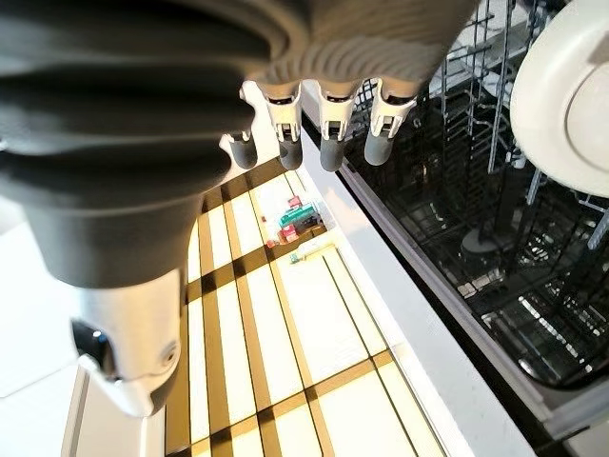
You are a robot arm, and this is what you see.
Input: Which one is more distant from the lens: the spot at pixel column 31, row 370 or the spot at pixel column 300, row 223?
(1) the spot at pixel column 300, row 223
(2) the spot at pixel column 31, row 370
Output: (1)
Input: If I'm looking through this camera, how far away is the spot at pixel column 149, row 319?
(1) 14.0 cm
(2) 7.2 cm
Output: (2)
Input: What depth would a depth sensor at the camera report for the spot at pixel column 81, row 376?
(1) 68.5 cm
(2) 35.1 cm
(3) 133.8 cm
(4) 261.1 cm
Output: (1)
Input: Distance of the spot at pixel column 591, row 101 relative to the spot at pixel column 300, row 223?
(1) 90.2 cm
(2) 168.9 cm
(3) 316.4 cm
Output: (1)
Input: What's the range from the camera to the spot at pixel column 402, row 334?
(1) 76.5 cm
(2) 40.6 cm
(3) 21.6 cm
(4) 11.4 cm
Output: (3)
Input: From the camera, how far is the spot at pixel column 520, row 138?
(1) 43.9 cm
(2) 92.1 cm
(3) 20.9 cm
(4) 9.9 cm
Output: (3)
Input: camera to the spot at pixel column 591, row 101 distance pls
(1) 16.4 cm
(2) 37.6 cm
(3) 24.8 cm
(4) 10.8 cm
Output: (1)
